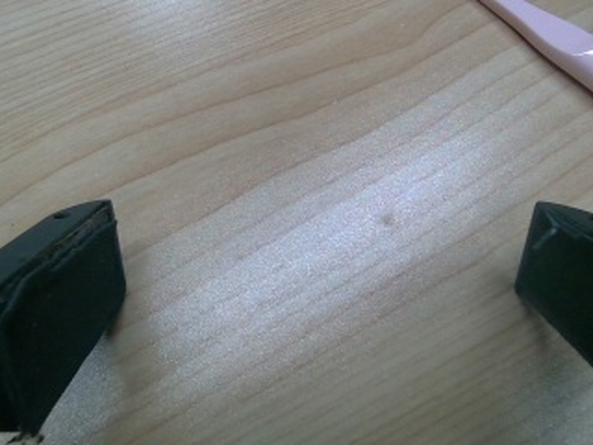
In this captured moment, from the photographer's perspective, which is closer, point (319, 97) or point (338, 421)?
point (338, 421)

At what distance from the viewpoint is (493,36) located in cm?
13.2

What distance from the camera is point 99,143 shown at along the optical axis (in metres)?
0.113

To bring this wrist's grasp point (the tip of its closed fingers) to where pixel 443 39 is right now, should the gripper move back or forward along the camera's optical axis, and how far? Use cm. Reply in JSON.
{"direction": "forward", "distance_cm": 1.9}

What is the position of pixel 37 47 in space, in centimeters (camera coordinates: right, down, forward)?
(-8.2, -5.5, 12.6)

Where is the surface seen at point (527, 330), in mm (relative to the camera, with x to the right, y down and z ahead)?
(55, 26, 96)

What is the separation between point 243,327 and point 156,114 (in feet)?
0.219

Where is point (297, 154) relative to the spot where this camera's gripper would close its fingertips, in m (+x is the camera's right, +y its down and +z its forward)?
(-0.009, -0.021, 0.001)

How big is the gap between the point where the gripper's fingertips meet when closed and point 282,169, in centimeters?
2.1

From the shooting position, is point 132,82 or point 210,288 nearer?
point 210,288

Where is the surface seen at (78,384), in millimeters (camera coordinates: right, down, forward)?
(-49, 36, 89)

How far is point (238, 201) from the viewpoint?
0.107 metres

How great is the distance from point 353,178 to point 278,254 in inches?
1.16

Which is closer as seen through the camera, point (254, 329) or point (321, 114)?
point (254, 329)

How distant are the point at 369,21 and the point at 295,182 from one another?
65 mm

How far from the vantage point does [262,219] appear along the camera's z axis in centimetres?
10.5

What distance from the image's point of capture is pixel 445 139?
0.116 m

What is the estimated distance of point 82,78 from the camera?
121mm

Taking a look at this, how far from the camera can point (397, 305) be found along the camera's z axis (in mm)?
98

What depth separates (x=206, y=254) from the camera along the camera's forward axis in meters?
0.101

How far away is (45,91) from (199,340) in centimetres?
8.8

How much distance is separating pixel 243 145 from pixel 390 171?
0.136 ft

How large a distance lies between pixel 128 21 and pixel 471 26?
113 millimetres

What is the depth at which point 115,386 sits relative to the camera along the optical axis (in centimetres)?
8.9

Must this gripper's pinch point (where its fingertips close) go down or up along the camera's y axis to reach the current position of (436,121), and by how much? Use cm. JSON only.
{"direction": "up", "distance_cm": 3.2}
